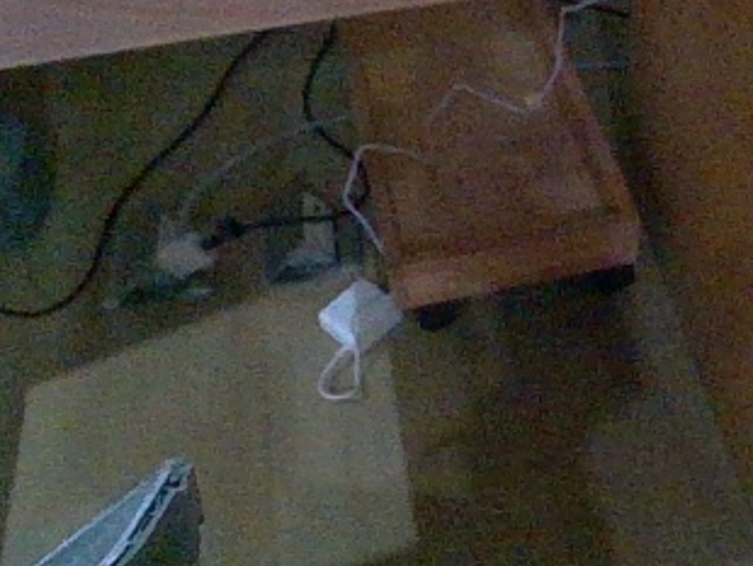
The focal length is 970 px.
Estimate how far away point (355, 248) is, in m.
1.10
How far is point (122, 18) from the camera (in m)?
0.26
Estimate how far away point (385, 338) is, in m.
1.00
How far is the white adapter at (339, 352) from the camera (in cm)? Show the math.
True size ≈ 12.6 cm
Edge pixels: (318, 389), (378, 286)
Apparent size = √((378 - 318)² + (389 - 286)²) = 119 px
Depth = focal length × true size / apparent size = 970 × 12.6 / 119 = 102.7 cm
